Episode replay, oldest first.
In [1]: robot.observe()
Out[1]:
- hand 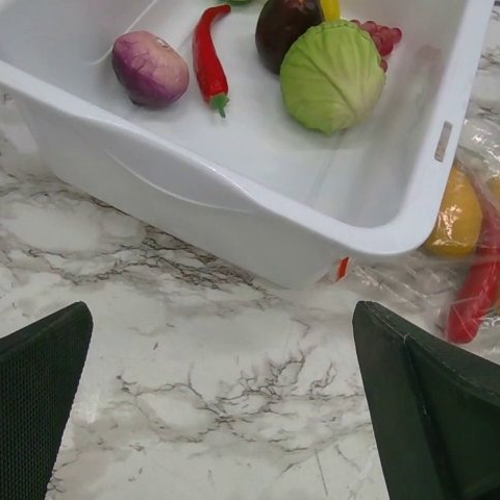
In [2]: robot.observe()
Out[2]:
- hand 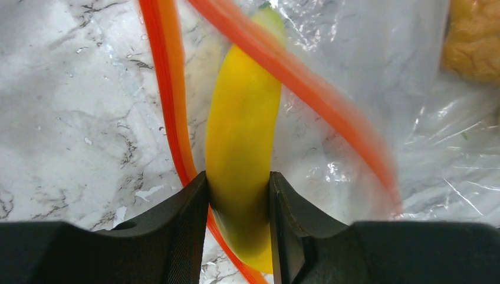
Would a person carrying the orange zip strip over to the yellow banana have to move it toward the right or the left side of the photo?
Right
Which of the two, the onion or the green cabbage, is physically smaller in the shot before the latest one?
The onion
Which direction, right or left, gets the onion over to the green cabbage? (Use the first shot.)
Right
